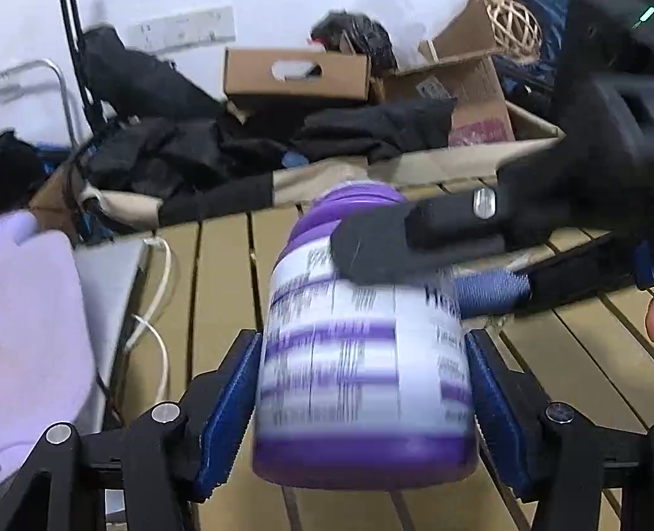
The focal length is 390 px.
| camera range to pixel (437,495) | 186 mm. |
| straight-line distance the purple supplement bottle located at (365,371) to pixel (179,297) | 286 mm. |
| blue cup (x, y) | Not in the image. |
| pixel (158,118) vs pixel (303,425) closest | Pixel (303,425). |
